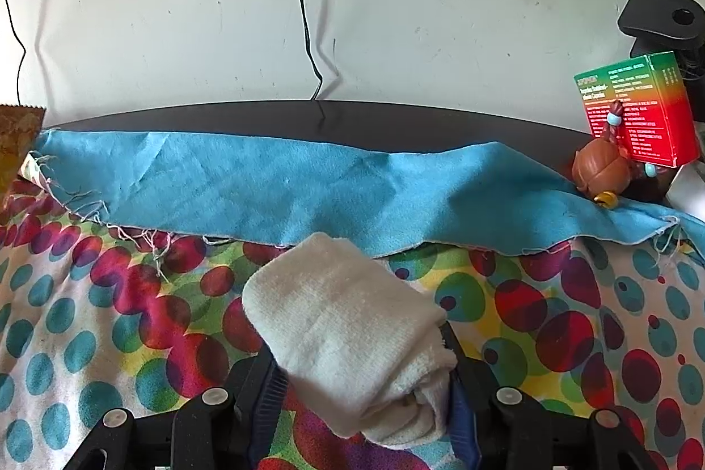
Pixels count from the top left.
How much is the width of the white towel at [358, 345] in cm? About 4.4 cm across.
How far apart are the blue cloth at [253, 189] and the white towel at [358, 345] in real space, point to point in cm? Best guess: 14.8 cm.
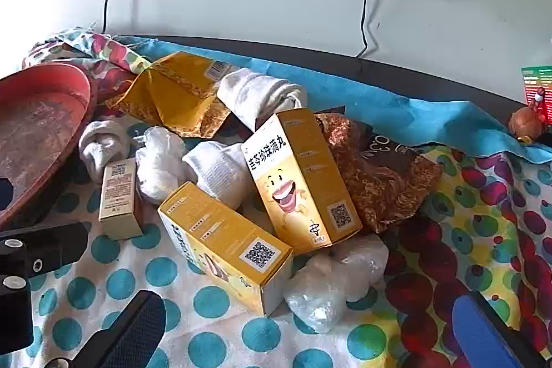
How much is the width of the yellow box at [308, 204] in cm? About 5.5 cm across.
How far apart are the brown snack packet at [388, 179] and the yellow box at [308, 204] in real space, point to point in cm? Best guess: 6.6 cm.
